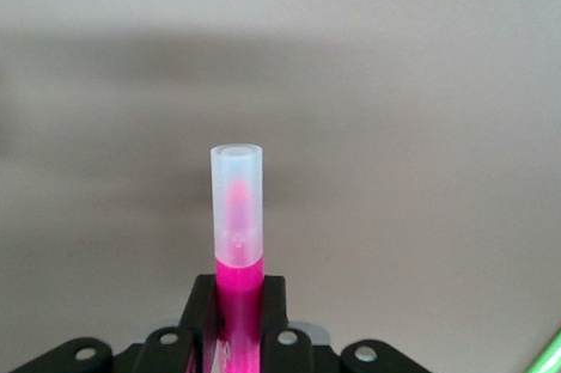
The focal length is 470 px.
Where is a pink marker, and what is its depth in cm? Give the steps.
Location: (236, 164)
Edges: (217, 277), (262, 276)
Size in the image = √((262 - 217)² + (277 - 276)²) = 45 px
Real size ≈ 1.4 cm
Depth = focal length × real size / size in the image = 470 × 1.4 / 45 = 14.6 cm
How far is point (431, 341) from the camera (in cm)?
39.6
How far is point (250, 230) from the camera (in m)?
0.141
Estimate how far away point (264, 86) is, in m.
0.309
